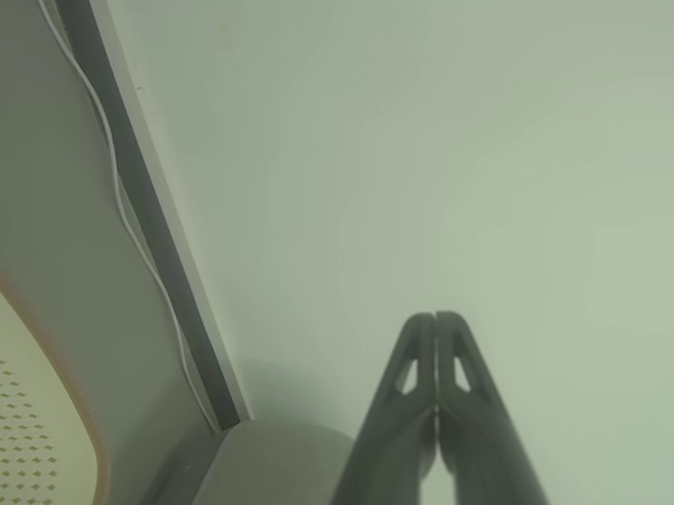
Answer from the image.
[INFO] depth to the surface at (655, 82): 58 centimetres
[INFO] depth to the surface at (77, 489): 51 centimetres
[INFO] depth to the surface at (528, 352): 80 centimetres
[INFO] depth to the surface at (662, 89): 59 centimetres
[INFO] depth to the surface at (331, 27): 66 centimetres
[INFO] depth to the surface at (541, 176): 67 centimetres
